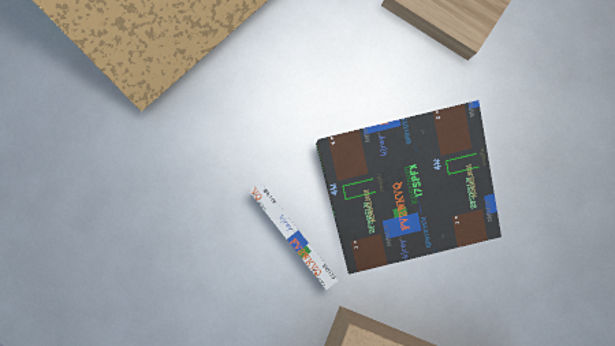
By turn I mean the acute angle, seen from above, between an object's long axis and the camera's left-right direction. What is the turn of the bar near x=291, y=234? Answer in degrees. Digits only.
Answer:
52
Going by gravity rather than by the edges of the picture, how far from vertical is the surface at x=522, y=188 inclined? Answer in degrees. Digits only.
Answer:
90
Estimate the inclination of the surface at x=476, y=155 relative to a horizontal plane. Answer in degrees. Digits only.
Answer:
19
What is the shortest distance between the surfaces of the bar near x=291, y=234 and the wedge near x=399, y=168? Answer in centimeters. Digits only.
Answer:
0.8
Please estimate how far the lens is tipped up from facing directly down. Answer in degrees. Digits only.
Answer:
3
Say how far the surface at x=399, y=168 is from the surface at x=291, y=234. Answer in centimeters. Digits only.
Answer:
8.0
